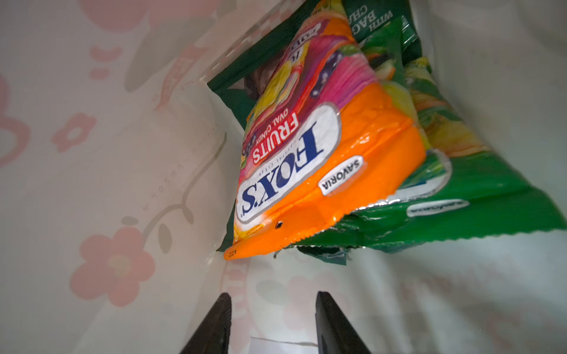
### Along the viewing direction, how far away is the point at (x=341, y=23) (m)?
0.124

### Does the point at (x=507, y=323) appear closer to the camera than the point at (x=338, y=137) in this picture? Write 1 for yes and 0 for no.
0

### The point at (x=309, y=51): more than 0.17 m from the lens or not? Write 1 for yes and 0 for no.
0

